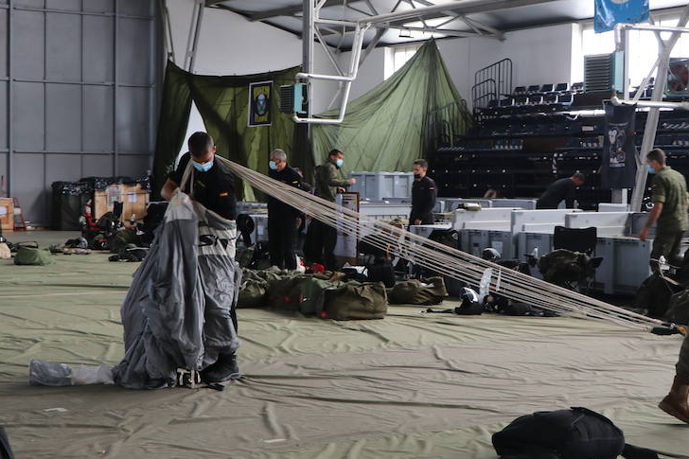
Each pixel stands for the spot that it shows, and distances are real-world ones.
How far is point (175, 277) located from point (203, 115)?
1536cm

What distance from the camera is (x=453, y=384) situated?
21.3 ft

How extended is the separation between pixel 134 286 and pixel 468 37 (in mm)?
19771

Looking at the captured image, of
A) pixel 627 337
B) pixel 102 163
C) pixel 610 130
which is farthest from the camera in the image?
pixel 102 163

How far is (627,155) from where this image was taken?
13.8m

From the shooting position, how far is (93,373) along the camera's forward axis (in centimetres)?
645

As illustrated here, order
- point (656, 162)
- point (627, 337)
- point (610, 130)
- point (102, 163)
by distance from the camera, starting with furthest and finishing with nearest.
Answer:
1. point (102, 163)
2. point (610, 130)
3. point (656, 162)
4. point (627, 337)

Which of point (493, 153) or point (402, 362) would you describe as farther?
point (493, 153)

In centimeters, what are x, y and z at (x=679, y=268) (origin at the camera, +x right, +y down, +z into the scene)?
(301, 35, 961)

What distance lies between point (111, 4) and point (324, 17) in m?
4.81

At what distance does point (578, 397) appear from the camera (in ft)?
20.0

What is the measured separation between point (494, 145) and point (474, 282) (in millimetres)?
12324

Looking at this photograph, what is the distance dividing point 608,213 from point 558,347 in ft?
16.1

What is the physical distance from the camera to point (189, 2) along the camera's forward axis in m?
24.4

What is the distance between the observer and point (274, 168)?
12936 millimetres

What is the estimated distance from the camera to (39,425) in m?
5.25

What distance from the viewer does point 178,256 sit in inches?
244

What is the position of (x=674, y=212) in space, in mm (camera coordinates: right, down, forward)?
(3170, -164, 10268)

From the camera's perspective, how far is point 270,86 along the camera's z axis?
62.4 ft

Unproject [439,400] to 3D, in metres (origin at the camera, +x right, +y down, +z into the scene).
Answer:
(0.53, 0.96, 5.96)

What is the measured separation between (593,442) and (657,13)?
1898 centimetres

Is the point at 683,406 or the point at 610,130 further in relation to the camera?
the point at 610,130
